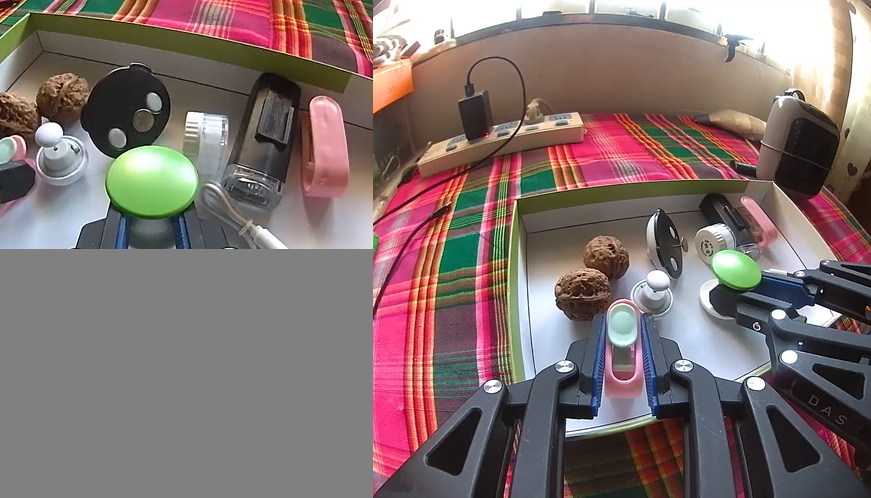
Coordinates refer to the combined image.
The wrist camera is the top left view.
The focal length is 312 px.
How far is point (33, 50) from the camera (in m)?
0.204
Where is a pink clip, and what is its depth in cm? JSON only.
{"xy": [324, 154], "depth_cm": 11.8}
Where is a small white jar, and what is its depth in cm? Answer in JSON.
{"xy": [205, 139], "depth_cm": 12.5}
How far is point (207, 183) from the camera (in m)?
0.128
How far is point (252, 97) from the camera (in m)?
0.148
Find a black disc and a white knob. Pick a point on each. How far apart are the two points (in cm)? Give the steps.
Black disc: pixel (132, 116), depth ≈ 14.5 cm
White knob: pixel (59, 156), depth ≈ 13.2 cm
Gap in the image plane ≈ 3.6 cm
Depth gap = 14.5 − 13.2 = 1.3 cm
Straight-line distance = √(gap in the image plane² + depth gap²) = √(3.6² + 1.3²) = 3.8 cm
